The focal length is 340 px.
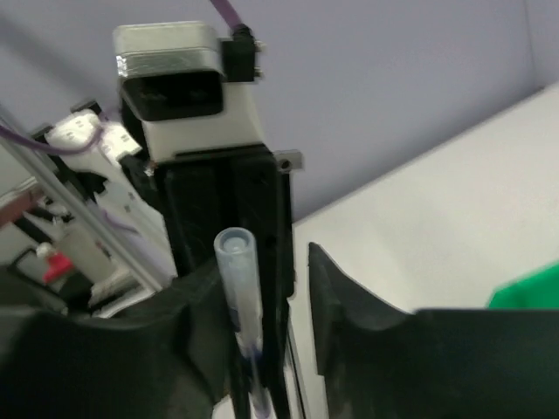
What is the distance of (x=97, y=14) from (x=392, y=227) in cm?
64.6

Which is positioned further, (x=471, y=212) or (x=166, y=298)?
(x=471, y=212)

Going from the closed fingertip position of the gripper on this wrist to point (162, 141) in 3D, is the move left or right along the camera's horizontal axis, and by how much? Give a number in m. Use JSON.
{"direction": "left", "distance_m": 0.057}

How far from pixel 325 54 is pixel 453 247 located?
1.451 feet

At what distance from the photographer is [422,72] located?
0.73m

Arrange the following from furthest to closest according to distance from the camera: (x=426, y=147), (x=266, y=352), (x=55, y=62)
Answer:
(x=426, y=147) > (x=55, y=62) > (x=266, y=352)

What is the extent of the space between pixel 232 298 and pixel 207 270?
12mm

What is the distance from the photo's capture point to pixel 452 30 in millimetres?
705

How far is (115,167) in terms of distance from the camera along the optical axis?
0.35 m

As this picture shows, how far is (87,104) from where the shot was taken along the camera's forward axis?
0.45 meters

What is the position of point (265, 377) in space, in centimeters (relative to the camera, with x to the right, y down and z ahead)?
(-1.0, 7.4, 14.7)

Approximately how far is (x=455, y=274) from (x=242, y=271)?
0.46 m

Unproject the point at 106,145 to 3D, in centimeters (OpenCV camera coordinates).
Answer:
(-19.1, -6.5, 35.8)

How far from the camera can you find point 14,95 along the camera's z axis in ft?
2.07

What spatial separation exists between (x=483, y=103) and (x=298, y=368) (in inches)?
27.93

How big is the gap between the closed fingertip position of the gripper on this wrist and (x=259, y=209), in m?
0.03

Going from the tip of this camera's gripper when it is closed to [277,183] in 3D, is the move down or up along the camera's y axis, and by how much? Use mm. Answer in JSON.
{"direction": "up", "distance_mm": 30}

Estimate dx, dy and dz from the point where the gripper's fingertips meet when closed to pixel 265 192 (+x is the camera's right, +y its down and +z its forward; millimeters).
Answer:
(-4, -26, 17)

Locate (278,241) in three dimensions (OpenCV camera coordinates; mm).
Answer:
(-4, 17, 169)

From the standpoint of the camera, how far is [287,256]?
201mm

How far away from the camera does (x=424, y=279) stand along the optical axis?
1.634 ft

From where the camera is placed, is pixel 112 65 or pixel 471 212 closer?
pixel 471 212

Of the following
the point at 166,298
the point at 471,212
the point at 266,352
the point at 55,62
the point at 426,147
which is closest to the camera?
the point at 166,298

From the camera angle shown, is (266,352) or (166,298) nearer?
(166,298)

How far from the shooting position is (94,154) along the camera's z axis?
370 mm

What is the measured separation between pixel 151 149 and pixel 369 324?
0.488 ft

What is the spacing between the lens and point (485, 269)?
463mm
